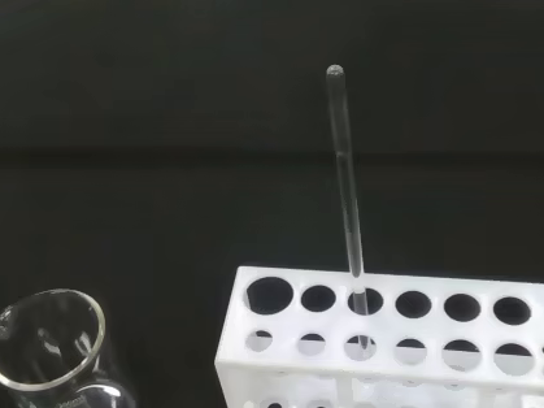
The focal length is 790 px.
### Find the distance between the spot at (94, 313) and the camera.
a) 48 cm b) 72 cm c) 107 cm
a)

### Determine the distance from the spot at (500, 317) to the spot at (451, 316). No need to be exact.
3 cm

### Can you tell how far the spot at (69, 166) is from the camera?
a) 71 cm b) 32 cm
a)

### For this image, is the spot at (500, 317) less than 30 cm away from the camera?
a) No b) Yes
a)

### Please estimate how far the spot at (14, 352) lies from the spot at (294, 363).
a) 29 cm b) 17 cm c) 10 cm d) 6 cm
b)

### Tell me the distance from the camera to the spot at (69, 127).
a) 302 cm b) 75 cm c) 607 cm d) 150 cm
b)

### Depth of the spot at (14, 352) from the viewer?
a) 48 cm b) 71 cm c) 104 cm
a)

